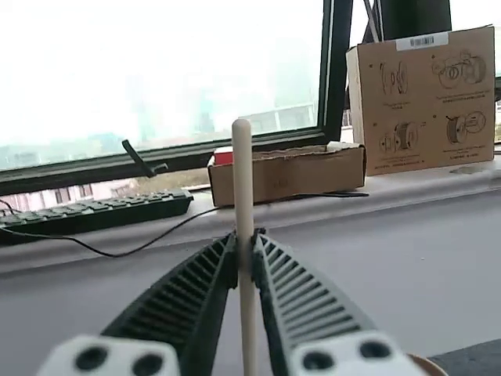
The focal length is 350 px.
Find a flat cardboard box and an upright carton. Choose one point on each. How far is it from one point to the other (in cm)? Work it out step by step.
Flat cardboard box: at (297, 175), depth: about 41.1 cm
Upright carton: at (427, 97), depth: about 48.3 cm
Gap across the image: about 21.4 cm
Depth gap = 48.3 - 41.1 = 7.2 cm
Distance = sqrt(gap across the image^2 + depth gap^2) = sqrt(21.4^2 + 7.2^2) = 22.6 cm
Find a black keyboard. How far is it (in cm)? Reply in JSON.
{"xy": [94, 210], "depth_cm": 39.6}
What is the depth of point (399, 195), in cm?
43.6
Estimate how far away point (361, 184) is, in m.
0.420
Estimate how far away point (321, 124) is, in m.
0.799
